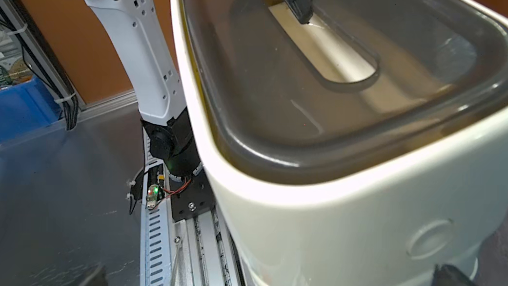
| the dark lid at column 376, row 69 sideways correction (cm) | right by 4 |
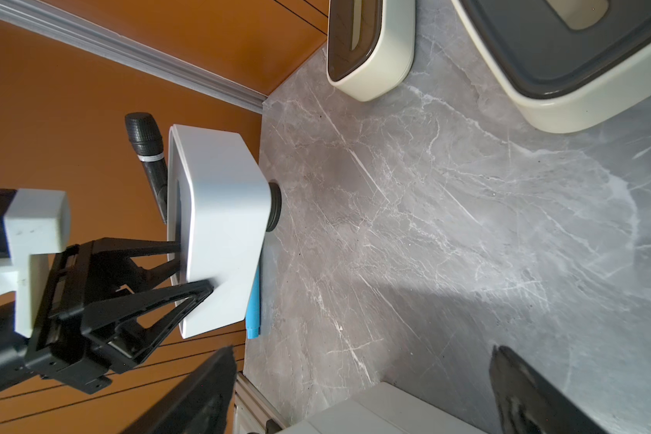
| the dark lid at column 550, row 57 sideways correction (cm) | right by 13 |
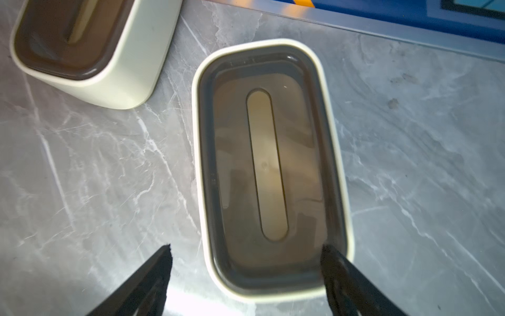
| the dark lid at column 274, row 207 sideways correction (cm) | right by 2 |
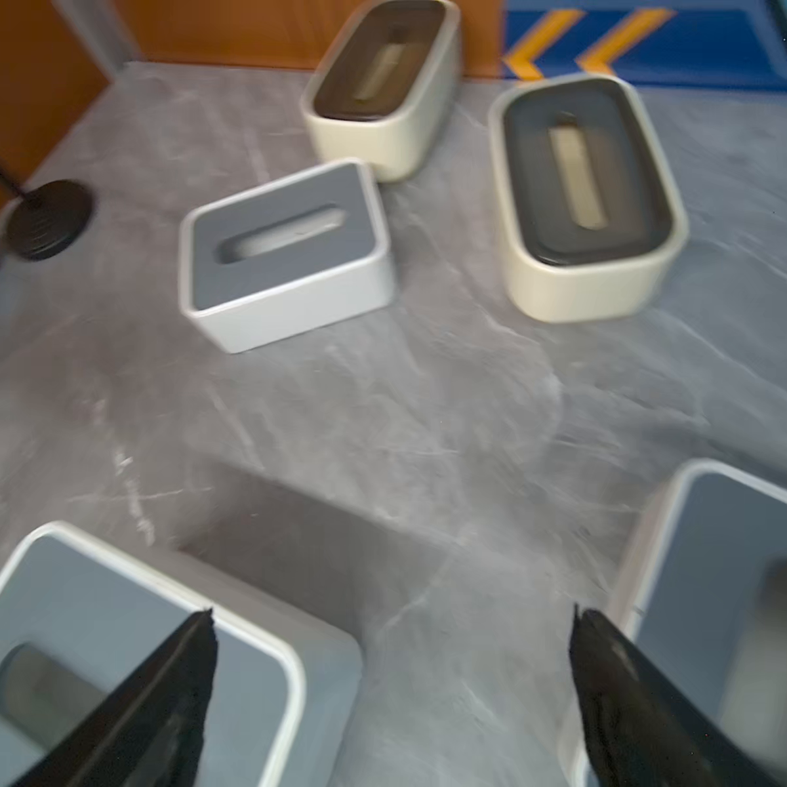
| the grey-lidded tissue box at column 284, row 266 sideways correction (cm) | left by 10 |
